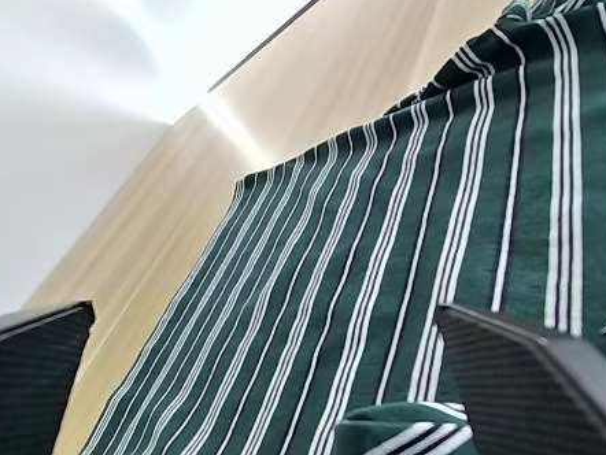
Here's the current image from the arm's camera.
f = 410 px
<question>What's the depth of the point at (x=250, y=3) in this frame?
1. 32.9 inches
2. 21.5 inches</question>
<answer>1</answer>
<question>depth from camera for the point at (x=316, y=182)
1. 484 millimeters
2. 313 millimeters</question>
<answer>2</answer>
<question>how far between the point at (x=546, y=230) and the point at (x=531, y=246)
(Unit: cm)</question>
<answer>0.7 centimeters.</answer>
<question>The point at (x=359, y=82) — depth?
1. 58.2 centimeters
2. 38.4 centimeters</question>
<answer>2</answer>
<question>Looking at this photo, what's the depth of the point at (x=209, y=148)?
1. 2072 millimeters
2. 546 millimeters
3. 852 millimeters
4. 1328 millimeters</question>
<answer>2</answer>
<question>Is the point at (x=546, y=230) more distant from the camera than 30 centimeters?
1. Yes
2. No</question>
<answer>2</answer>
